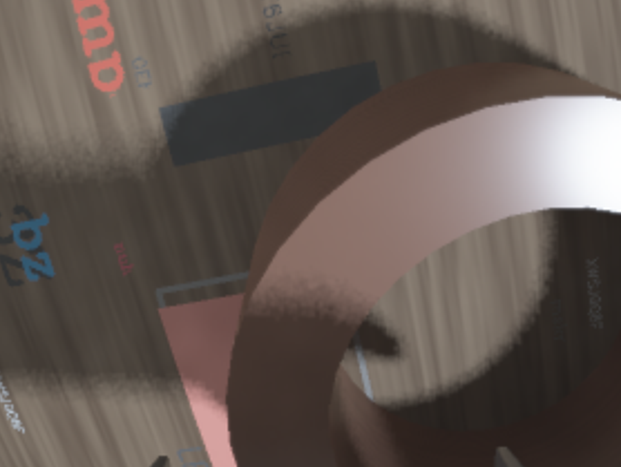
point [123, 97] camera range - 14.9 centimeters
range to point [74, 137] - 15.2 centimeters
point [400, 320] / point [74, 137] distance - 8.6 centimeters
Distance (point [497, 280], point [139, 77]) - 9.3 centimeters
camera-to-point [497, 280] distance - 16.3 centimeters
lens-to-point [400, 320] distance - 16.7 centimeters
